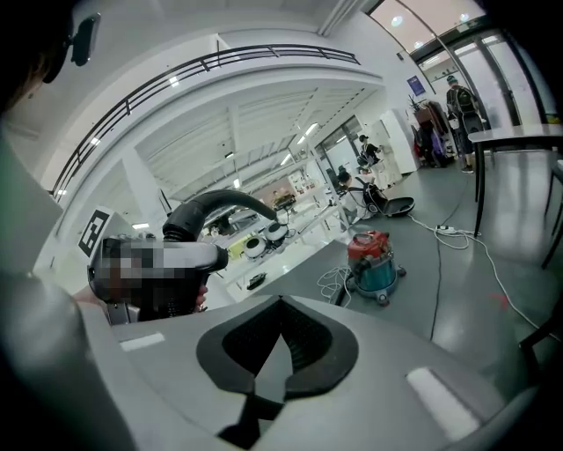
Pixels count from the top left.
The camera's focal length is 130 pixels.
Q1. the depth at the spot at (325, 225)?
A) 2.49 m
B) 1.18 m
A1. A

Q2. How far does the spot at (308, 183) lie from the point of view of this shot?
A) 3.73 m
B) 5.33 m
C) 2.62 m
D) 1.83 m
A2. D

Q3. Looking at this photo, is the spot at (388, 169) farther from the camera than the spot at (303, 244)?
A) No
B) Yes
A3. B

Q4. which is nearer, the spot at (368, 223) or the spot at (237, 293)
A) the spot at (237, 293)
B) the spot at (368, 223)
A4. B

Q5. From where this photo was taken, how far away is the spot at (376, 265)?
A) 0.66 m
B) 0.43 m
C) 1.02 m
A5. A

